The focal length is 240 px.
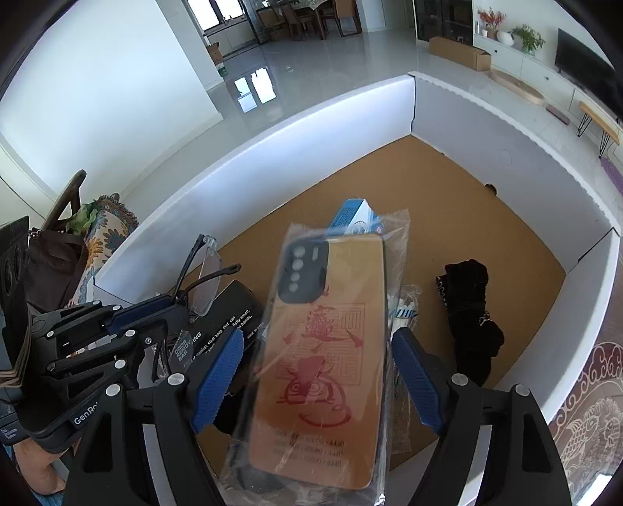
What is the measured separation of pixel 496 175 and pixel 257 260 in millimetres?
325

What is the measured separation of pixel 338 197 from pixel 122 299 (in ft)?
1.05

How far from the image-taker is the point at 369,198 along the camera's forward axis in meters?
0.28

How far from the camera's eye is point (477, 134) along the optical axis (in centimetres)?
21.1

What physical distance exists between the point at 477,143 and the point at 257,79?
113.43 inches

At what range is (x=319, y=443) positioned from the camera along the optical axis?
0.297ft

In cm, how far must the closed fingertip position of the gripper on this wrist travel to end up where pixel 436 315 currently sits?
14.2

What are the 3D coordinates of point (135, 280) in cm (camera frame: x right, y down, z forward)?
(-23.0, 2.1, 23.5)

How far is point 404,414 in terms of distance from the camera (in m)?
0.18

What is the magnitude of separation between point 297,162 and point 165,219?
0.541 ft

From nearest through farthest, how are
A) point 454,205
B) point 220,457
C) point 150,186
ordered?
point 220,457, point 454,205, point 150,186

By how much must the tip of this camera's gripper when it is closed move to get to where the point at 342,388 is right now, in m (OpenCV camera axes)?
(0.010, 0.023, -0.026)

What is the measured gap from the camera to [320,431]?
9.4 cm

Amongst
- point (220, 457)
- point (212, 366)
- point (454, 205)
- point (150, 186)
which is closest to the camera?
point (212, 366)

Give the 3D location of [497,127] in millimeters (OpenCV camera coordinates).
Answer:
(204, -155, 180)

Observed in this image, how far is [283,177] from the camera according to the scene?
270 millimetres

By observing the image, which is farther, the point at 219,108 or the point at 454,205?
the point at 219,108

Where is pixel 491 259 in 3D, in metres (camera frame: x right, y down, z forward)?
(0.195, -0.005, 0.217)

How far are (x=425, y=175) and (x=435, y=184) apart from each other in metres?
0.02

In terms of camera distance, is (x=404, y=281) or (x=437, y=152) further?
(x=437, y=152)

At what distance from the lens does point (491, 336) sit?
162 millimetres

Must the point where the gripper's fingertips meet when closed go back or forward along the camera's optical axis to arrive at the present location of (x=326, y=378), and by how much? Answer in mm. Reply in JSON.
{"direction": "back", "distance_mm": 23}

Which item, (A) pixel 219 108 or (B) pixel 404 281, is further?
(A) pixel 219 108

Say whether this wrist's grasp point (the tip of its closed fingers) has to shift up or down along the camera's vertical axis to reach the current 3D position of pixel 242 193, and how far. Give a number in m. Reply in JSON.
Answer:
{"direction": "up", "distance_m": 0.117}

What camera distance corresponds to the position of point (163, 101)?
131.3cm

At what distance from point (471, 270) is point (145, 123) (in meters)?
2.31

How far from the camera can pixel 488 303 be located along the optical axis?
20.1 cm
